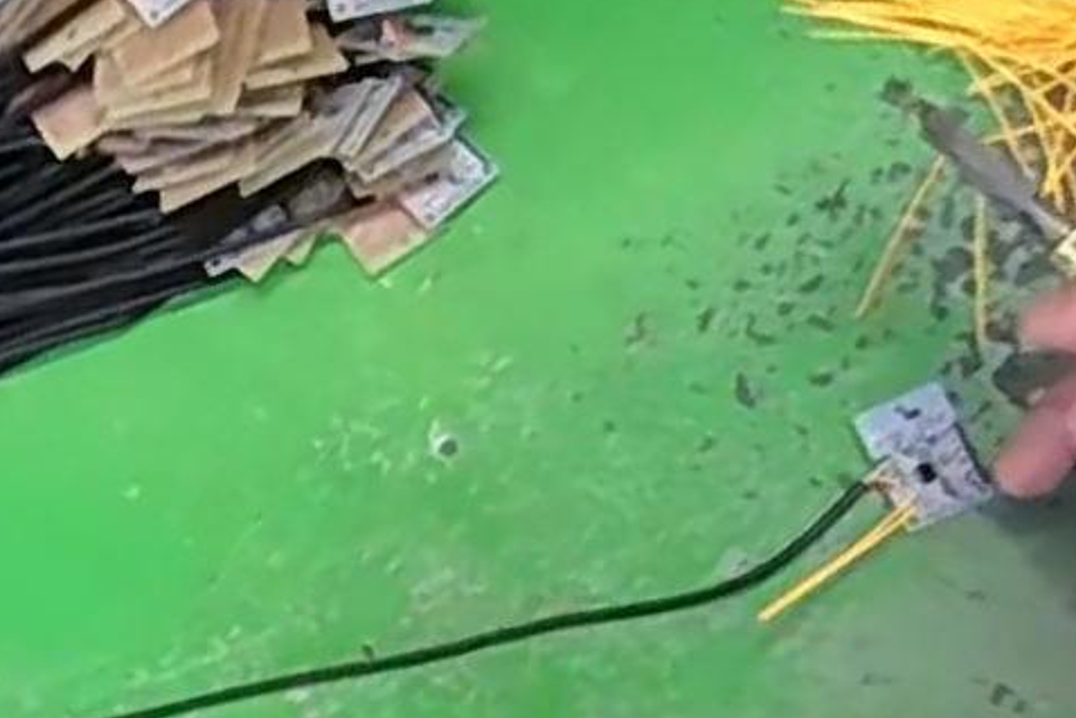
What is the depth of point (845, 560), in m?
0.394
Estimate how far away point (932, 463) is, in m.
0.402
